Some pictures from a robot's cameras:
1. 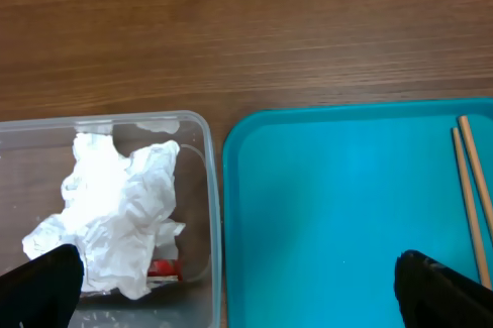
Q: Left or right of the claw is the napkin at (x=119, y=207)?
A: Left
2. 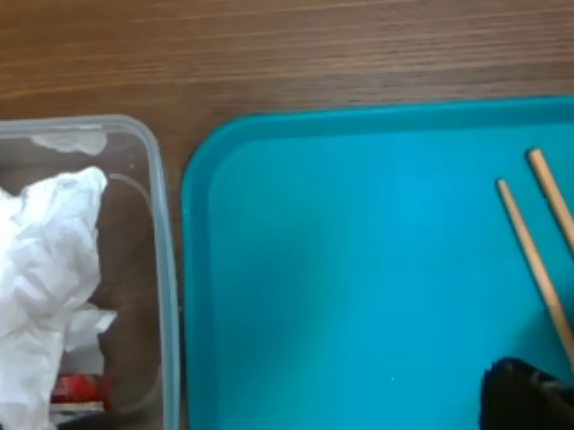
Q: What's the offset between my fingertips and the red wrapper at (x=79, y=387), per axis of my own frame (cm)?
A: 7.2 centimeters left; 16.8 centimeters down; 15.9 centimeters forward
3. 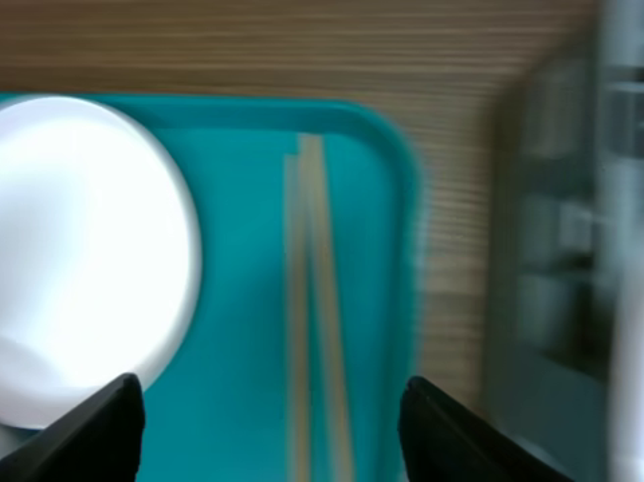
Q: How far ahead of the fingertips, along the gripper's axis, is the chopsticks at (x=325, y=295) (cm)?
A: 13.4 centimeters
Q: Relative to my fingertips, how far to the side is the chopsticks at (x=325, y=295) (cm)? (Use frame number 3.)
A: 3.0 centimeters right
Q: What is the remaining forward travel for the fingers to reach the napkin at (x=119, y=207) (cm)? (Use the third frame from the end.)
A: 19.3 centimeters
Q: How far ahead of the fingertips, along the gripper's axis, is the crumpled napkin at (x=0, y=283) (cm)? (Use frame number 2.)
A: 19.3 centimeters
